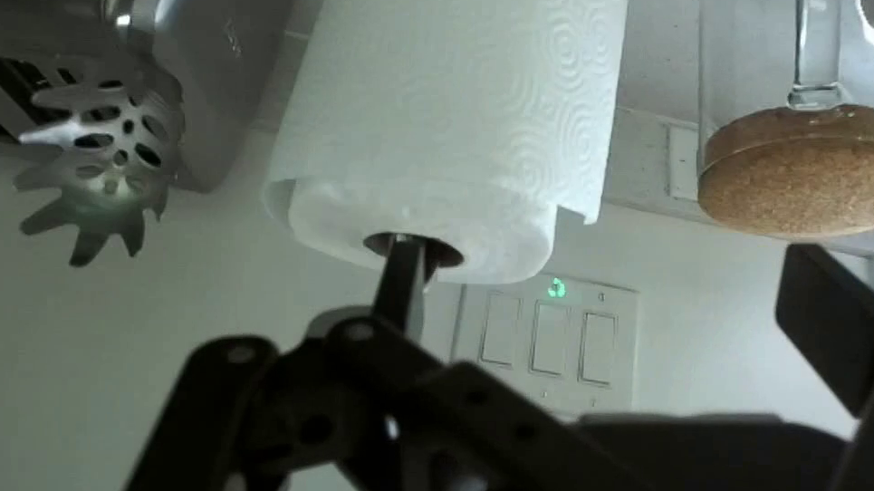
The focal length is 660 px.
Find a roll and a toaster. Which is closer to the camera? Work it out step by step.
Roll: pixel (467, 55), depth ≈ 24.3 cm
Toaster: pixel (231, 28), depth ≈ 43.8 cm
Comparison: 24.3 < 43.8
Answer: roll
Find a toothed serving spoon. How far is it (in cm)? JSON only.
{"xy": [100, 168], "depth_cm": 28.7}
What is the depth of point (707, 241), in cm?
65.7
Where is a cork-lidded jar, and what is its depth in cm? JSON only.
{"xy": [811, 172], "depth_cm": 33.7}
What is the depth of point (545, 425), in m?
0.085
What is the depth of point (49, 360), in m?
0.531
